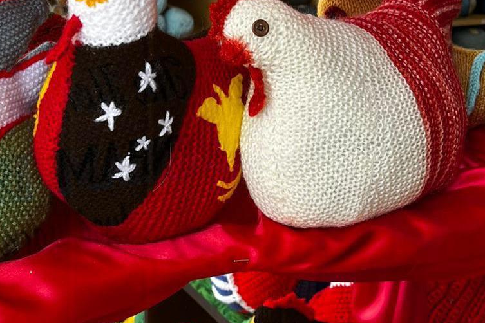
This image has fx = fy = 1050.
<question>What's the range from the camera to the white knitted hen at [345, 101], in cm?</question>
<answer>80.4</answer>
